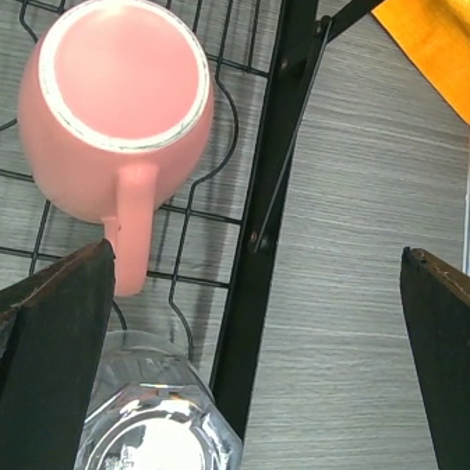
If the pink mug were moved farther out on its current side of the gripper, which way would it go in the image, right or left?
Left

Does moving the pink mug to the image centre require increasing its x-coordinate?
Yes

